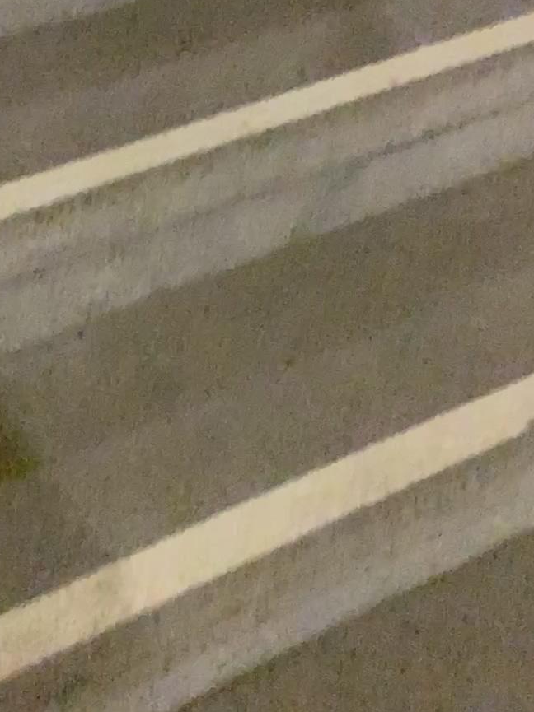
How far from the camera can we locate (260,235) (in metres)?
1.29

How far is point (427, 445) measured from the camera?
1.08 metres

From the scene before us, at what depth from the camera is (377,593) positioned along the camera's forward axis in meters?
1.09

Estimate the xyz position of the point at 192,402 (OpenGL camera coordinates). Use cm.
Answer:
(-6, -4, -114)

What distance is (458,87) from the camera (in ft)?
4.17

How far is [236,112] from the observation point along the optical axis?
1.21 metres

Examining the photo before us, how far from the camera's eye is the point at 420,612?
3.82 feet

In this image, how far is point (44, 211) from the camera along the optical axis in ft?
3.63

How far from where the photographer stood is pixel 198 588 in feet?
3.20

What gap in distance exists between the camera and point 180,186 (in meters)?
1.16
